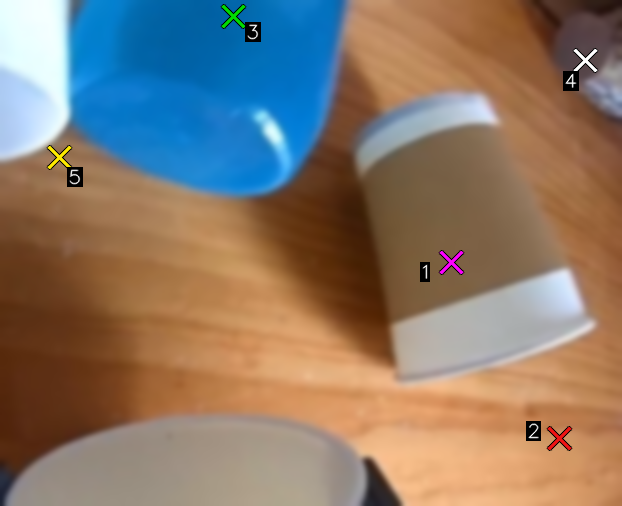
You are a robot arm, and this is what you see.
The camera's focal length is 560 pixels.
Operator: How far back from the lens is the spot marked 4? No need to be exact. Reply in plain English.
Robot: Approximately 346 mm.
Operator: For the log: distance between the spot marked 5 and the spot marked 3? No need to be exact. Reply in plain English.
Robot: Straight line: 61 mm.
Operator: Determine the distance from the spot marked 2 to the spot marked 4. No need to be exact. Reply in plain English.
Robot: Close to 250 mm.
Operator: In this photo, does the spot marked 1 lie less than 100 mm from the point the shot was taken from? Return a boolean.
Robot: False
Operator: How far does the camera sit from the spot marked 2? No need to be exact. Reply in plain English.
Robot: The spot marked 2 sits about 279 mm away.
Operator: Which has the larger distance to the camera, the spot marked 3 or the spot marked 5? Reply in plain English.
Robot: The farther one is the spot marked 5.
